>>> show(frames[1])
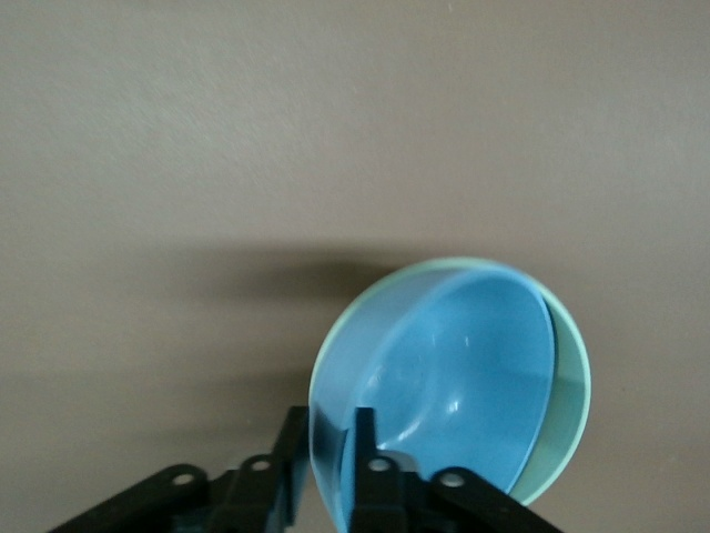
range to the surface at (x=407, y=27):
8.4 in
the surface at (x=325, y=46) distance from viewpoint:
8.2 in
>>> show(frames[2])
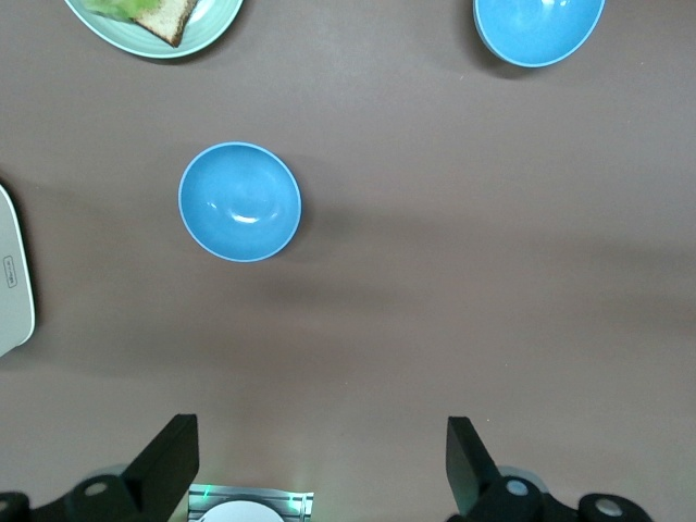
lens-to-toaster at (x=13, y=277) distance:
19.5 in
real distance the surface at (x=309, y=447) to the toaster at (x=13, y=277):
17.8 in
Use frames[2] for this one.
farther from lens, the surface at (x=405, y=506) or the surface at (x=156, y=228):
the surface at (x=405, y=506)
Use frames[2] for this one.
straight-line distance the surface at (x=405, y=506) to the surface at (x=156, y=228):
22.7 in
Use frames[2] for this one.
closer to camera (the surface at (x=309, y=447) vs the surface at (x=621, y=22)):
the surface at (x=621, y=22)
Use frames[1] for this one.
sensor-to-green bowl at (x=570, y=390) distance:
8.4 in
